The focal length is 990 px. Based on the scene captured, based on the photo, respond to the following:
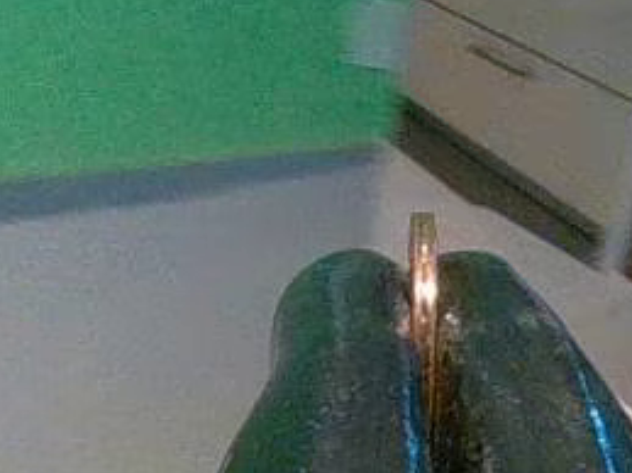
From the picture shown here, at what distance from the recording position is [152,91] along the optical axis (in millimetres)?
573

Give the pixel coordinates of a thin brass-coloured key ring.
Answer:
[423, 245]

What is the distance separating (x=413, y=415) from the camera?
2.78 inches

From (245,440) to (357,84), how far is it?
567 millimetres

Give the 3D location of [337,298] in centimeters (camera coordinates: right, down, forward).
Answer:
(0.2, 0.5, 8.4)

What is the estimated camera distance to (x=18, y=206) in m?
0.574

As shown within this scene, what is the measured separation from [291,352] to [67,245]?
0.539 meters

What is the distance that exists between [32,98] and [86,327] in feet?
0.518

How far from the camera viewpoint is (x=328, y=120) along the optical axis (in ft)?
2.069

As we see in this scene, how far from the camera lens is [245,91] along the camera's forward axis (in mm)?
597

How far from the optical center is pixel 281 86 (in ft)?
1.989

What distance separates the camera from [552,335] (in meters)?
0.078

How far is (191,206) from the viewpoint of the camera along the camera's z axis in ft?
2.032

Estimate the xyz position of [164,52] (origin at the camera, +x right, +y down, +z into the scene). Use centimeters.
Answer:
(-8.6, -10.5, 56.6)
